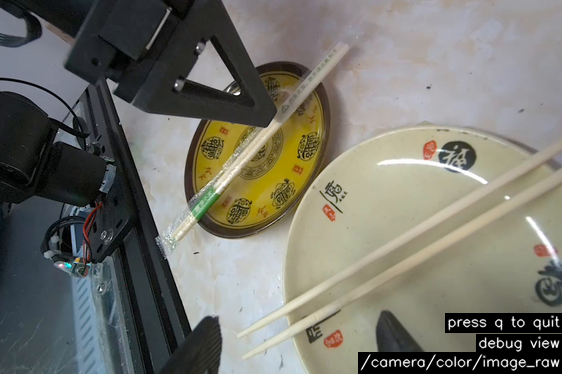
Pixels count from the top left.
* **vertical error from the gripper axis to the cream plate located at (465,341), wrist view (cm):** 4 down
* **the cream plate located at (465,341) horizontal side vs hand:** right
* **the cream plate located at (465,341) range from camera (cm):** 13
